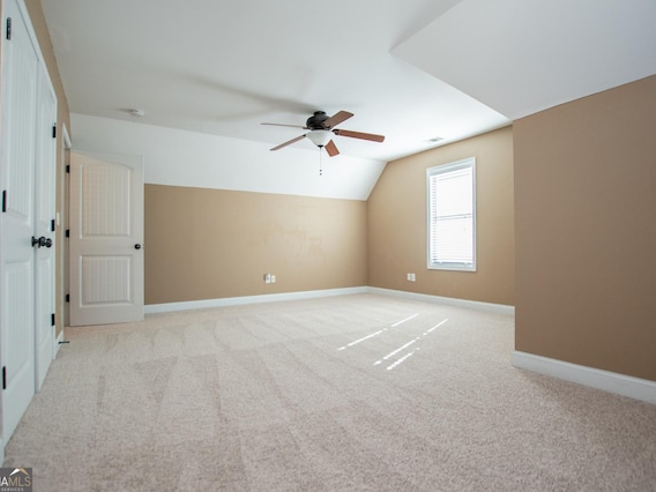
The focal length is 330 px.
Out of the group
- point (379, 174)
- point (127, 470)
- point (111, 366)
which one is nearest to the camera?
point (127, 470)

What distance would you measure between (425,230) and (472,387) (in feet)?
11.8

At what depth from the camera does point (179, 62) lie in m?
2.84

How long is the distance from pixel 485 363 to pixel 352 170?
4.22 metres

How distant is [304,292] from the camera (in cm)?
617

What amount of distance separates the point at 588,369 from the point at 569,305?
44 centimetres

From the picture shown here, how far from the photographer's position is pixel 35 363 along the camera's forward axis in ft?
6.96

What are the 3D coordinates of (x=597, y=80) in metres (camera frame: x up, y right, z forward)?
(1.09, 1.77, 2.14)

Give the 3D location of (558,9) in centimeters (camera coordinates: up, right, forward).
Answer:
(129, 126, 178)

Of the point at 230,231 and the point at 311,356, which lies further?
the point at 230,231

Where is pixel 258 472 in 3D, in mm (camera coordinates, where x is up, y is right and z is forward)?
(-958, -295, 1386)

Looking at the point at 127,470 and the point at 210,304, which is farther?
the point at 210,304

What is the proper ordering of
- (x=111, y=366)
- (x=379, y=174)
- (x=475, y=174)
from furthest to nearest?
(x=379, y=174), (x=475, y=174), (x=111, y=366)

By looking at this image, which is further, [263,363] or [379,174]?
[379,174]

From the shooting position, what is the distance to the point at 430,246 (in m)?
5.52

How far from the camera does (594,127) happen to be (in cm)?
225

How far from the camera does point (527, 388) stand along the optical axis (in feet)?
7.31

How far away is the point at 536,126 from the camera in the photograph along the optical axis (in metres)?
2.54

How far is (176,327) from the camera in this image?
3.96m

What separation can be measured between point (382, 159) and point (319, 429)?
5.25 meters

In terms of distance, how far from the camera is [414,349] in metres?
3.09

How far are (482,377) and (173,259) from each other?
4402mm

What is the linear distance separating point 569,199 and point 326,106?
8.52 feet
